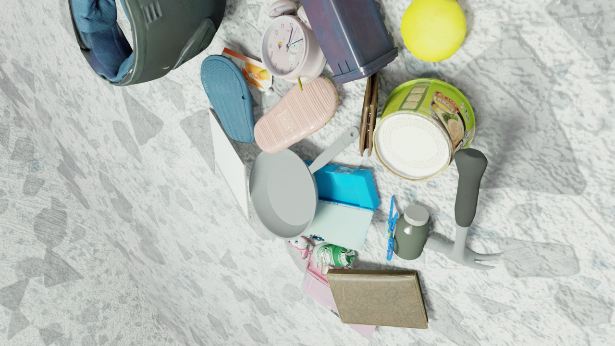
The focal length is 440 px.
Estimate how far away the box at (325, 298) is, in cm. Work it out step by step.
Opposite edges: (307, 256), (370, 337)
True span across the line of sight ~ 26.3 cm
Span in the image = sqrt((370 - 307)**2 + (337 - 256)**2) = 103 px
Depth = focal length * true span / span in the image = 440 * 26.3 / 103 = 112.3 cm
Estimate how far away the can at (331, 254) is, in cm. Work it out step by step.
Opposite edges: (312, 250), (353, 260)
True span across the line of sight ~ 10.0 cm
Span in the image = sqrt((353 - 312)**2 + (260 - 250)**2) = 42 px
Depth = focal length * true span / span in the image = 440 * 10.0 / 42 = 104.8 cm
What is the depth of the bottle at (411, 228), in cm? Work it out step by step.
Opposite edges: (417, 204), (405, 259)
True span across the line of sight ~ 10.7 cm
Span in the image = sqrt((417 - 405)**2 + (259 - 204)**2) = 56 px
Depth = focal length * true span / span in the image = 440 * 10.7 / 56 = 84.1 cm
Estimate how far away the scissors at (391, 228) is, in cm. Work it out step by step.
Opposite edges: (394, 199), (386, 257)
True span across the line of sight ~ 11.4 cm
Span in the image = sqrt((394 - 386)**2 + (257 - 199)**2) = 59 px
Depth = focal length * true span / span in the image = 440 * 11.4 / 59 = 85.0 cm
